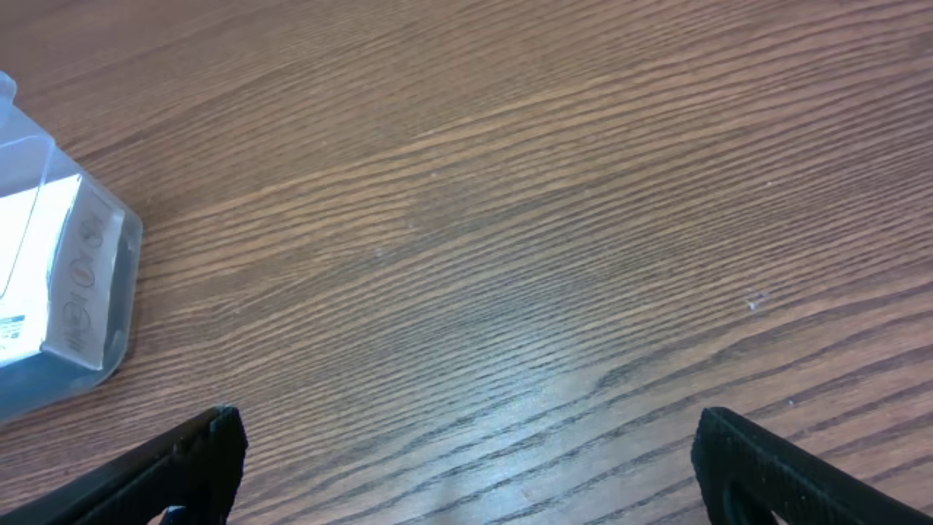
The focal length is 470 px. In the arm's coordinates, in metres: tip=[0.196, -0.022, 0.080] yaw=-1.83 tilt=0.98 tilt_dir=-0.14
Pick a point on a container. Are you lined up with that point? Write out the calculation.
Container: at (73, 231)
Where the gripper would land if it went straight down: (507, 484)
Error right in the image ≈ -0.207 m
Error up in the image ≈ 0.112 m
Image right, in the arm's axes = (cos(yaw), sin(yaw)) = (cos(-1.83), sin(-1.83)) = (-0.256, -0.967)
Image up, in the arm's axes = (-sin(yaw), cos(yaw)) = (0.967, -0.256)
Move = error right * image right + error up * image up = -0.207 * (-0.256, -0.967) + 0.112 * (0.967, -0.256) = (0.161, 0.171) m
Goal = tip + move = (0.196, -0.022) + (0.161, 0.171) = (0.357, 0.149) m
Distance to move = sqrt(0.161^2 + 0.171^2) = 0.235 m
Lined up (within 0.02 m)? 0.235 >= 0.02, so no
